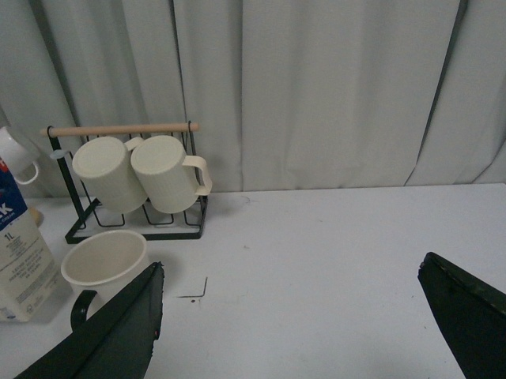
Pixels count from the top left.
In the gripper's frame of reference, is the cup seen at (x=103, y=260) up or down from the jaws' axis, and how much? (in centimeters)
20.8 cm down

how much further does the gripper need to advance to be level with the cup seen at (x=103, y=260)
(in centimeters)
~23.0 cm

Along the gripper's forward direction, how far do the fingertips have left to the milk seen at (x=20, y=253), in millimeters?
~180 mm

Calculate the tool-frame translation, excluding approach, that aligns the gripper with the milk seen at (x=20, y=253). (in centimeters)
25.9 cm left and 15.4 cm down

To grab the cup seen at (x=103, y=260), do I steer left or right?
left

